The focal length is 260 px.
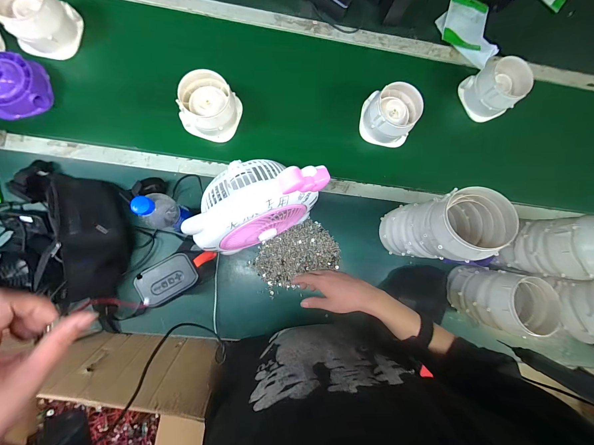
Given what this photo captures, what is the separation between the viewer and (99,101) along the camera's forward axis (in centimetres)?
74.6

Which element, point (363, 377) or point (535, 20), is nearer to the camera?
point (363, 377)

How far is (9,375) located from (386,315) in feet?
1.349

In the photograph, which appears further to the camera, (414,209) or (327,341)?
(414,209)

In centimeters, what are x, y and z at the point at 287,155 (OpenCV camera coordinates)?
(-4.0, -27.6, 105.6)

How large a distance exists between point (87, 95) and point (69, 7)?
19.7 centimetres

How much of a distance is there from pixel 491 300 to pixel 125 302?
797mm

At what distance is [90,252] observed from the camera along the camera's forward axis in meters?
0.543

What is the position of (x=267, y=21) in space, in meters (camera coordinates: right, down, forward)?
(-0.080, -0.543, 0.697)

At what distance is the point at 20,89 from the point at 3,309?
0.682 meters

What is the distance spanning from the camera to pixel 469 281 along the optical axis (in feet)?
1.989

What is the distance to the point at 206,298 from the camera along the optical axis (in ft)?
2.040

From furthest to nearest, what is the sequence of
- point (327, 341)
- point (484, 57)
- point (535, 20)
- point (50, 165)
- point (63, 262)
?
1. point (535, 20)
2. point (484, 57)
3. point (50, 165)
4. point (63, 262)
5. point (327, 341)

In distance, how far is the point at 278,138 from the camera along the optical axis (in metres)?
1.012

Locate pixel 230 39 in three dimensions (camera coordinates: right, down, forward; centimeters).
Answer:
(-19.4, -53.9, 75.9)

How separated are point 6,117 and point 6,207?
22.1 centimetres

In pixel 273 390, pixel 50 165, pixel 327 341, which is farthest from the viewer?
pixel 50 165

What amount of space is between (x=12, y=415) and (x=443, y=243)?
545mm

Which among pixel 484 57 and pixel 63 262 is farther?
pixel 484 57

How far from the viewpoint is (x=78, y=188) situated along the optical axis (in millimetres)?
554

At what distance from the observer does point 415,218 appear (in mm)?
539

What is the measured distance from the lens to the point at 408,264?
2.253 feet

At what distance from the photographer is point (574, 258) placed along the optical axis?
485 mm
